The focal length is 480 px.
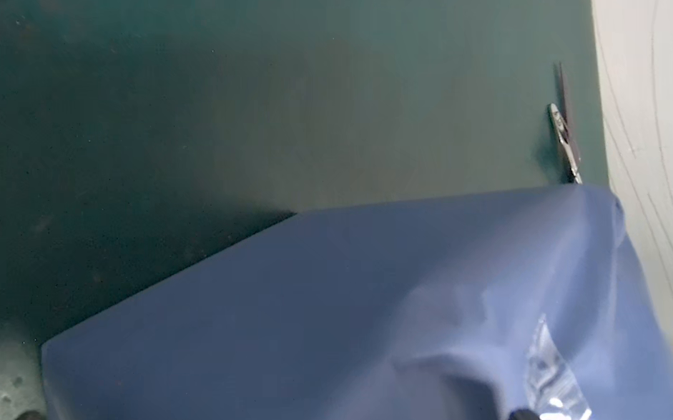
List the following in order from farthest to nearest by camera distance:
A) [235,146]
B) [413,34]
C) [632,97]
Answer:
[632,97]
[413,34]
[235,146]

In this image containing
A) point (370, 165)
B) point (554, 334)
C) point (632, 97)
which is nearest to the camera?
point (554, 334)

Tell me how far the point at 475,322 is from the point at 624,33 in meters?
0.63

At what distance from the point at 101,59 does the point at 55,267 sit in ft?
0.24

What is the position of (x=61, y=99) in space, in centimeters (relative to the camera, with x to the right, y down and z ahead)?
(-9.7, -3.6, 15.5)

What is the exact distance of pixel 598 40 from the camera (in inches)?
24.76

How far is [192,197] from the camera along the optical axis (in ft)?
0.64

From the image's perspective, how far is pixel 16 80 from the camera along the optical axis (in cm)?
14.5

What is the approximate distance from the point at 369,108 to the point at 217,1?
110 mm

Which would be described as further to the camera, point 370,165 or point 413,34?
point 413,34

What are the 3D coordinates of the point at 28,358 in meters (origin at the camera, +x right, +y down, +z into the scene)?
(-0.101, 0.045, 0.148)

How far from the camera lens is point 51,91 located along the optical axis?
15.3cm

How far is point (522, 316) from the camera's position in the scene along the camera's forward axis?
122 mm

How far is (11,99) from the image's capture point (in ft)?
0.47

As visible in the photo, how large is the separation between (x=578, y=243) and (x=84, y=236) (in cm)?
16.0

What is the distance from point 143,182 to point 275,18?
0.10m

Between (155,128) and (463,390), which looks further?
(155,128)

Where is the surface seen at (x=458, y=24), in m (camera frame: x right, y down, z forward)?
(0.088, -0.129, 0.361)

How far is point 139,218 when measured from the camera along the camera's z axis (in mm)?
177

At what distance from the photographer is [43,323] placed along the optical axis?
0.15m

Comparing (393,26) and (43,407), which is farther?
(393,26)

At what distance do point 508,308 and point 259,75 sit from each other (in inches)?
5.94

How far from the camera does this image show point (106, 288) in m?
0.17
